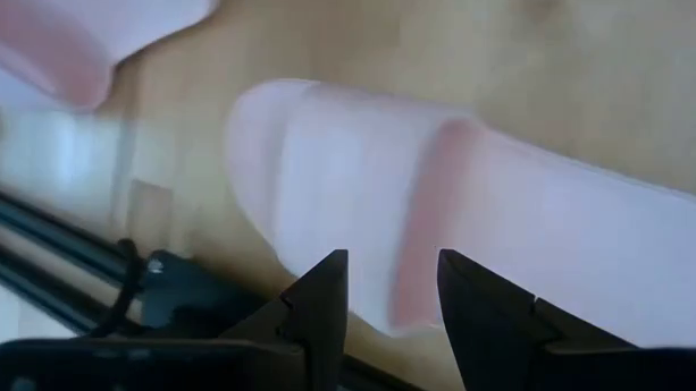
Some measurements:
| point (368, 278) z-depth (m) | 0.170 |
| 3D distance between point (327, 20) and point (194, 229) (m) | 0.158 |
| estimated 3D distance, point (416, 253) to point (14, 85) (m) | 0.281 |
